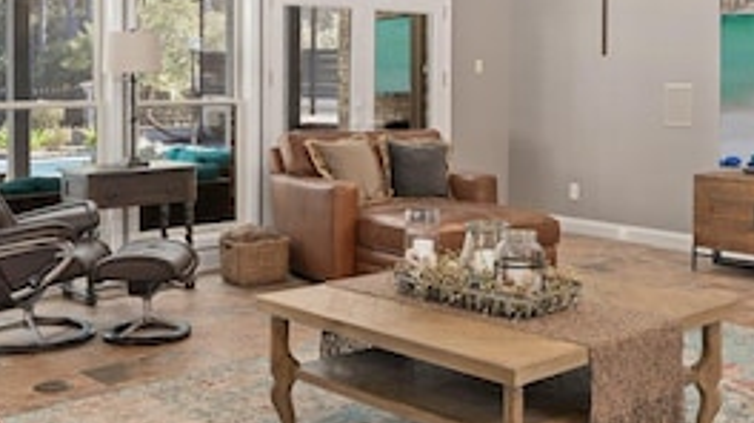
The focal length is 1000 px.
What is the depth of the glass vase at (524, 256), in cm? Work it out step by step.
Edge pixels: (521, 229), (521, 292)
Real size: about 22.7 cm
Apparent size = 292 - 229 = 63 px
Depth = focal length * real size / apparent size = 1000 * 22.7 / 63 = 360.3 cm
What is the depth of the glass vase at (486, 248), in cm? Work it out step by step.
Edge pixels: (483, 219), (483, 279)
Real size: about 22.3 cm
Apparent size = 279 - 219 = 60 px
Depth = focal length * real size / apparent size = 1000 * 22.3 / 60 = 371.7 cm
